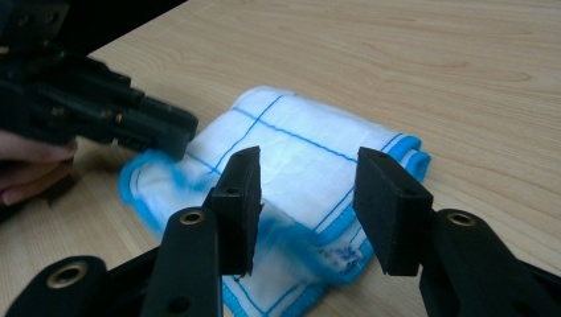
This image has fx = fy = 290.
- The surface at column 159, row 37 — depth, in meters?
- 0.434 meters
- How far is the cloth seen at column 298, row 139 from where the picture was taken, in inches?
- 7.0 inches
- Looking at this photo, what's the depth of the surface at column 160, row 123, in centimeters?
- 17.3 centimeters
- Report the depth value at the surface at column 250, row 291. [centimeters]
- 13.6 centimeters
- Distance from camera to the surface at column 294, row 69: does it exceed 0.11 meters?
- yes
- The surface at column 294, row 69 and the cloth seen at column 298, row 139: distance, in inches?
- 5.1 inches
